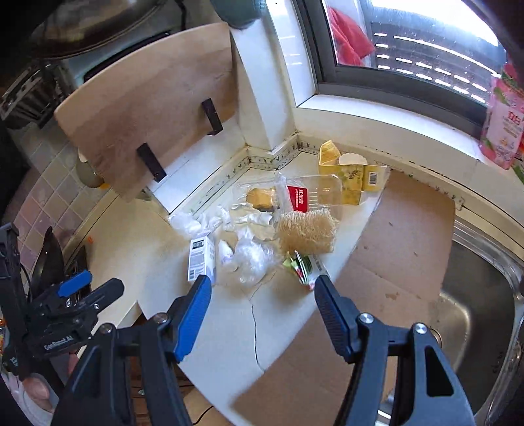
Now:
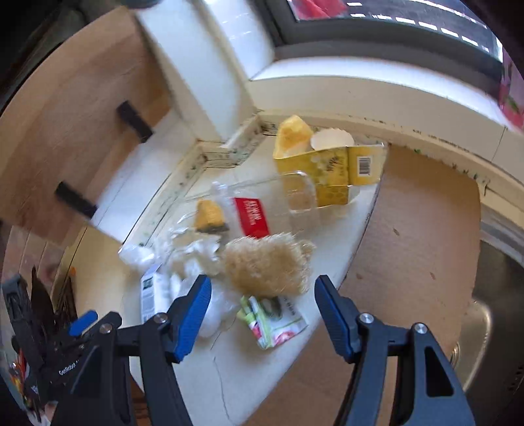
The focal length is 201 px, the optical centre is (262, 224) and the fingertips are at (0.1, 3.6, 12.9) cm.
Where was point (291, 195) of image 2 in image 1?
[325, 191]
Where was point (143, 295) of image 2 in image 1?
[192, 253]
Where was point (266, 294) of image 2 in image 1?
[303, 252]
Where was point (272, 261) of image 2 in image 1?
[314, 226]
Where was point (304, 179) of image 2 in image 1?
[336, 180]
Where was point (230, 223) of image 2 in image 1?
[282, 203]
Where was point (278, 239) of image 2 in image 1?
[320, 212]
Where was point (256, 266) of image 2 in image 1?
[303, 228]
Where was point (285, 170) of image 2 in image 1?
[323, 173]
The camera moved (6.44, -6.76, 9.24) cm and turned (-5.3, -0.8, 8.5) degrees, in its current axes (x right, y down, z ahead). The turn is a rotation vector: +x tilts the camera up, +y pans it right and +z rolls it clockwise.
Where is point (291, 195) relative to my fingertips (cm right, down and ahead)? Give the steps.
In image 1: (325, 191)
Lens distortion: too large to triangulate
Estimated depth ≈ 20.2 cm
Right of the camera = (x − centre x) × depth ÷ focal length = (291 − 262) × 20.2 ÷ 201 = 2.9 cm
Down from the camera = (y − centre y) × depth ÷ focal length = (195 − 224) × 20.2 ÷ 201 = -2.9 cm
From the fingertips = (right, down, depth) − fingertips = (2.9, -2.9, 20.2) − (0.1, 3.6, 12.9) = (2.8, -6.5, 7.3) cm
Is that point where the fingertips would close? no
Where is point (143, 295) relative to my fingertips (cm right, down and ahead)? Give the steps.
In image 1: (192, 253)
Lens distortion: too large to triangulate
Estimated depth ≈ 24.6 cm
Right of the camera ≈ -17.5 cm
Down from the camera ≈ 10.4 cm
From the fingertips = (right, down, depth) − fingertips = (-17.5, 10.4, 24.6) − (0.1, 3.6, 12.9) = (-17.6, 6.8, 11.7) cm
Is that point where the fingertips would close? no
